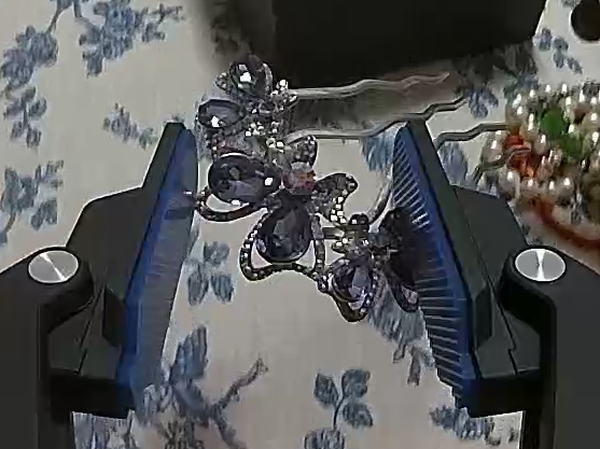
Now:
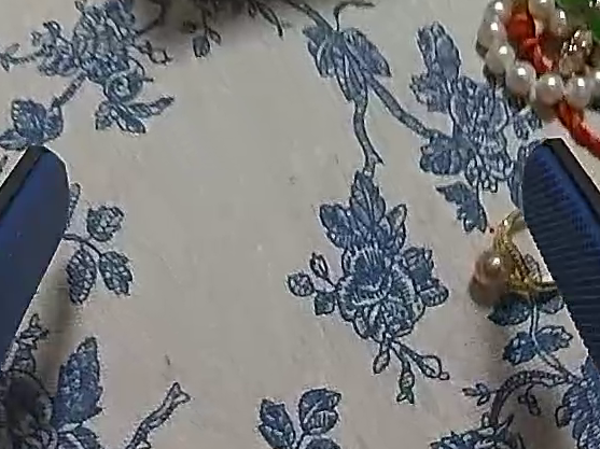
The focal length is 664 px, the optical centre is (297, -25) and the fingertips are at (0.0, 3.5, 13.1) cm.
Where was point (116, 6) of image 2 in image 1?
[226, 111]
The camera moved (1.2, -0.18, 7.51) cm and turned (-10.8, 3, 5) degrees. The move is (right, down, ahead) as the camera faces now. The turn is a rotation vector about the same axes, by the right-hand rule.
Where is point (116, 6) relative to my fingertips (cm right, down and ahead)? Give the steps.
Same point in image 1: (226, 111)
Lens distortion: small
Without the rotation = (226, 111) rotated by (10.8, -3, -5) degrees = (199, -8)
Shift in x = 199 − 116 = 83 px
Pixels from centre = 199 − 297 = -98 px
Depth = (focal length × move right − pixels from centre × move ahead) / shift = (664 × 1.2 − (-98) × 7.51) / 83 = (796.8 − (-735.98)) / 83 = 1532.78 / 83 = 18.5 cm
Right of the camera = (x − centre x) × depth / focal length = (116 − 297) × 18.5 / 664 = -5.0 cm
Down from the camera = (y − centre y) × depth / focal length = (6 − (-25)) × 18.5 / 664 = 0.9 cm
From the fingertips = (right, down, depth) − fingertips = (-5.0, 0.9, 18.5) − (0.0, 3.5, 13.1) = (-5.0, -2.6, 5.4) cm
Between the fingers? no
